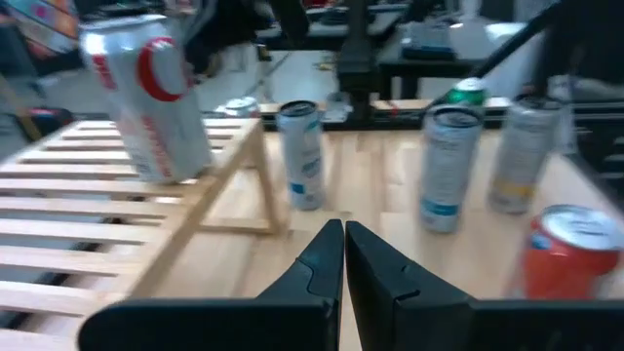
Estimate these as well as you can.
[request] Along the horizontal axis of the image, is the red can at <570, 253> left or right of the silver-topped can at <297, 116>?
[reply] right
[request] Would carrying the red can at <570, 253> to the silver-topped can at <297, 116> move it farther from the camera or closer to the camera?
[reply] farther
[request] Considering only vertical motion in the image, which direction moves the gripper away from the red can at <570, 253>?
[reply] up
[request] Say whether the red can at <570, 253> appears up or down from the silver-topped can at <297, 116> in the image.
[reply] down
